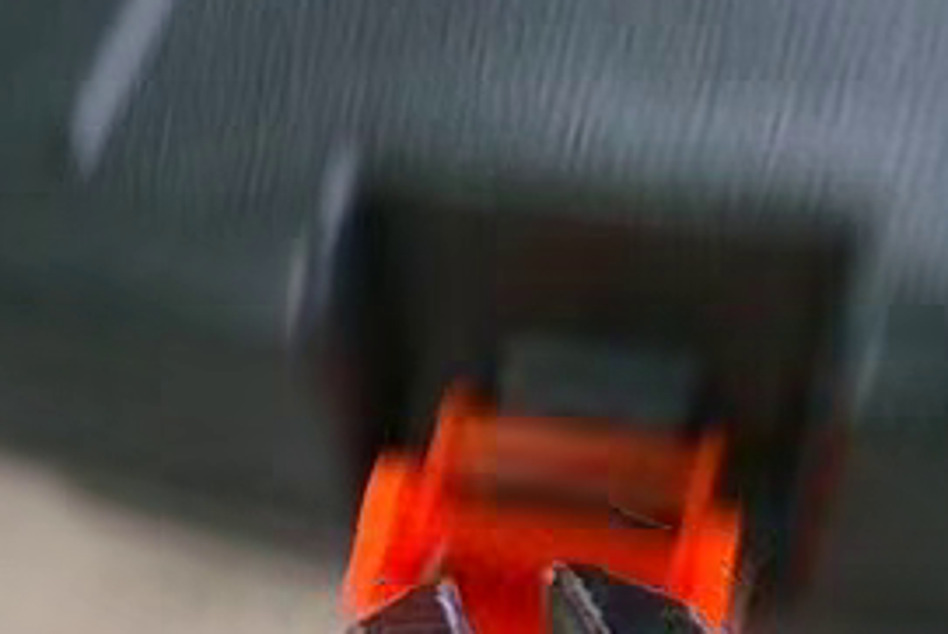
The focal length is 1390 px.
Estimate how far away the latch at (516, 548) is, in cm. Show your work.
Actual size ≈ 3.2 cm
Opposite edges: (359, 521), (741, 589)
Size in the image = √((741 - 359)² + (589 - 521)²) = 388 px
Depth = focal length · actual size / size in the image = 1390 · 3.2 / 388 = 11.5 cm
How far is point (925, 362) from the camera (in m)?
0.093
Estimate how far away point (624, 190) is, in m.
0.097
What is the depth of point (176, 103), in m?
0.109
